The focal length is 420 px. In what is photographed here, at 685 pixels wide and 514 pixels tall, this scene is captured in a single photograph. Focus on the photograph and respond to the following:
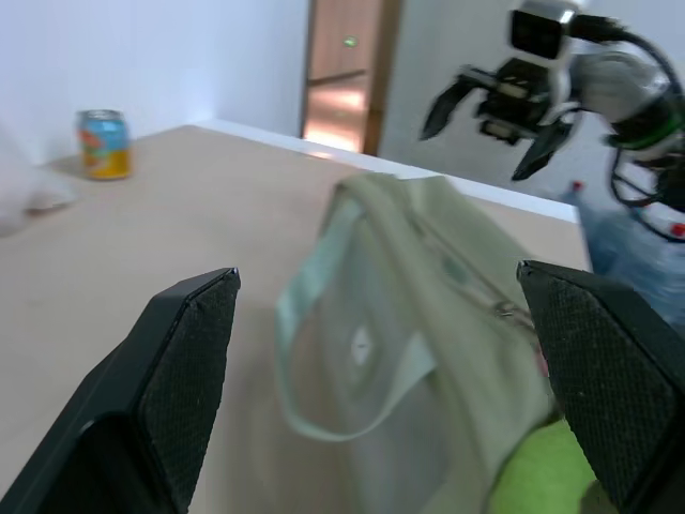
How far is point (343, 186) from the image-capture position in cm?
29.0

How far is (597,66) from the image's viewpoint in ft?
1.102

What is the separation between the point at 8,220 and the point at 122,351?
1.665 ft

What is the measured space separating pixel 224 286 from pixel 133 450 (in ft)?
0.132

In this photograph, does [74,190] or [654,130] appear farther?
[74,190]

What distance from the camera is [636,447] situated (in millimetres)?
62

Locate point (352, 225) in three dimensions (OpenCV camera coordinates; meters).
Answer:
(0.004, -0.020, 0.278)

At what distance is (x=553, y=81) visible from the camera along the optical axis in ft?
1.106

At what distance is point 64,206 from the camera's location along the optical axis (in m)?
0.512

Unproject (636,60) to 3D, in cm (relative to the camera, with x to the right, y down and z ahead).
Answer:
(22.8, -15.4, 32.8)

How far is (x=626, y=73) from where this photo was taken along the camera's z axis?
0.332 metres

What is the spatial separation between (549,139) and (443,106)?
9.3cm

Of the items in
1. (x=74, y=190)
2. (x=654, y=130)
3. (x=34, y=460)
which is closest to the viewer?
(x=34, y=460)

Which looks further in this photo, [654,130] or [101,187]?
[101,187]

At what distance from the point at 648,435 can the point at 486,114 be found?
350mm

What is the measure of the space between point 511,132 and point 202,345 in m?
0.357

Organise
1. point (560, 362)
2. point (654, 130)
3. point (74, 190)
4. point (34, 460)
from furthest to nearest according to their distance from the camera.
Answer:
point (74, 190) > point (654, 130) > point (560, 362) > point (34, 460)

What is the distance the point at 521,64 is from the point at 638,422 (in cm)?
34.7

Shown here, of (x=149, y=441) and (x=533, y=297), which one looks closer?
(x=149, y=441)

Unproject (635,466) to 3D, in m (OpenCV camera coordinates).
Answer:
(0.044, 0.032, 0.063)

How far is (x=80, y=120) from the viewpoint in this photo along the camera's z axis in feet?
1.825

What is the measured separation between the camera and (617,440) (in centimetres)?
6.7

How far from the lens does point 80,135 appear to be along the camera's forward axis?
56.1cm
